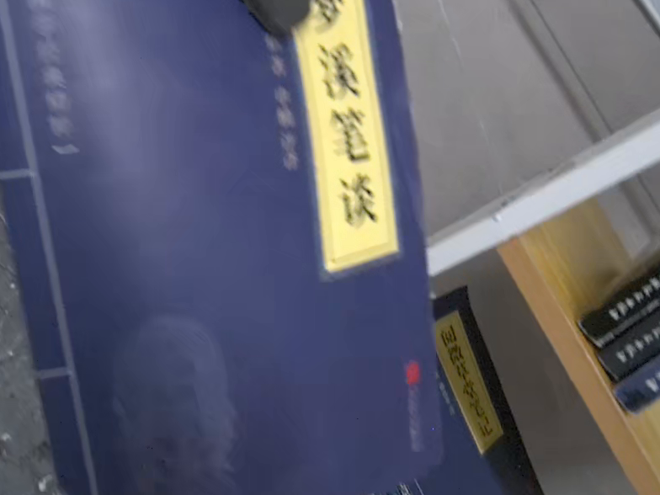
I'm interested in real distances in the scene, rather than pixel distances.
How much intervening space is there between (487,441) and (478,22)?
15.17 inches

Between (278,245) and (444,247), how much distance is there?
13.4 centimetres

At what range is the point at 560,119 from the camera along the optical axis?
23.00 inches

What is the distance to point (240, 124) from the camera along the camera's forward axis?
0.508 ft

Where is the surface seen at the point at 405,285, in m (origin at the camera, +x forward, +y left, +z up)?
(0.197, -0.023, -0.013)

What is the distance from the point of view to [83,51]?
0.128 meters

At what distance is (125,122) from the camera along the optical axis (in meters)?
0.136

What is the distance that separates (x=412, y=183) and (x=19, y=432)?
0.219 metres

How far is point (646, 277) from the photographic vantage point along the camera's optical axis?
256mm

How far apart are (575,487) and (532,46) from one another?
41.7 centimetres

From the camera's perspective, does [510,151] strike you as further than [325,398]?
Yes

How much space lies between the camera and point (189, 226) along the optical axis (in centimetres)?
14.9

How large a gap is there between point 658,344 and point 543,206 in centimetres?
7.1

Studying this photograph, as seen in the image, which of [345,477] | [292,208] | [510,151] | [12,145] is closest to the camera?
[12,145]

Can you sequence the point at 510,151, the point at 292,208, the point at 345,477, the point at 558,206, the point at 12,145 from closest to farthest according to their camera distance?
the point at 12,145 → the point at 292,208 → the point at 345,477 → the point at 558,206 → the point at 510,151

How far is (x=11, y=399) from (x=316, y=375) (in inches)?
7.12

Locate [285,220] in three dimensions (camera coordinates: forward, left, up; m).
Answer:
(0.166, 0.014, 0.007)

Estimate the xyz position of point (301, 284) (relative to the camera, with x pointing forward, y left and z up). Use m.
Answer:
(0.172, 0.010, -0.011)

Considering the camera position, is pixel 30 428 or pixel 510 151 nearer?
pixel 30 428

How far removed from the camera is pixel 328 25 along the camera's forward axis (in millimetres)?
173

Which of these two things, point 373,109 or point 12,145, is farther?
point 373,109

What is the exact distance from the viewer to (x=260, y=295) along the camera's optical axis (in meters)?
0.164

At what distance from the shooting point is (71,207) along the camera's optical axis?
13.3 centimetres
